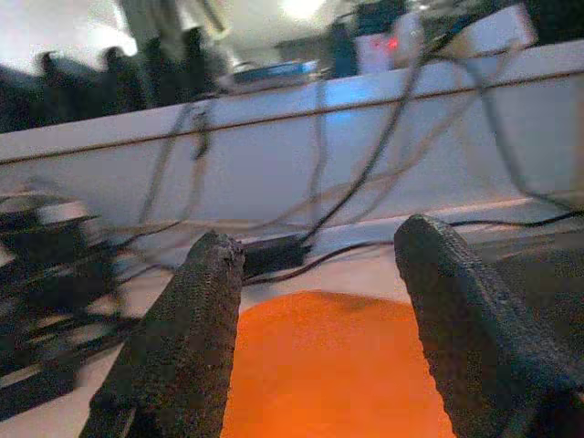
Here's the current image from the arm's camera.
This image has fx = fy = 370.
1. Say the depth of the point at (278, 293). Round it. Reply in plain English.
Roughly 42 cm.
2. So how far away from us is the point at (287, 99) in this picture? Round it. Reply in plain English.
About 49 cm from the camera.
3. How far are the point at (528, 375) and the point at (278, 293) from each other? Round it. Reply in plain English.
About 37 cm apart.
